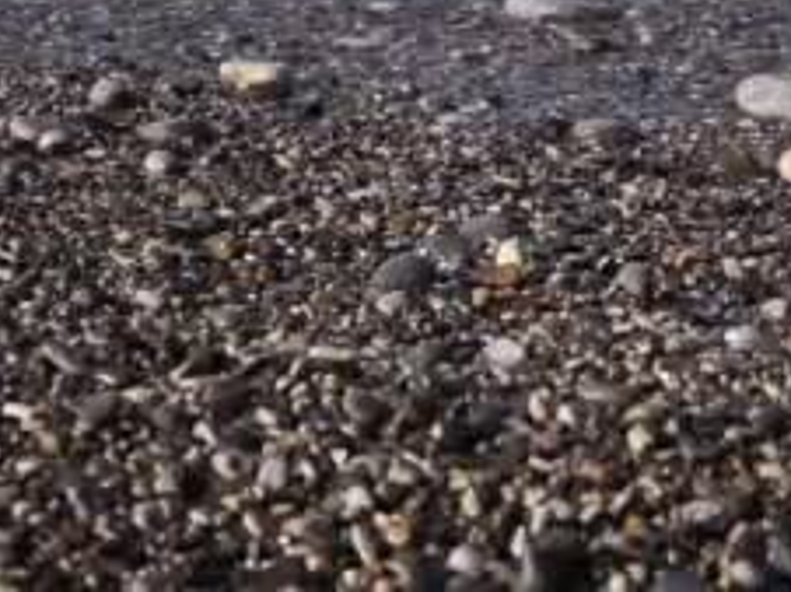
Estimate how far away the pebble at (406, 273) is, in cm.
352.2
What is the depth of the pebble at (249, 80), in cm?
427.5
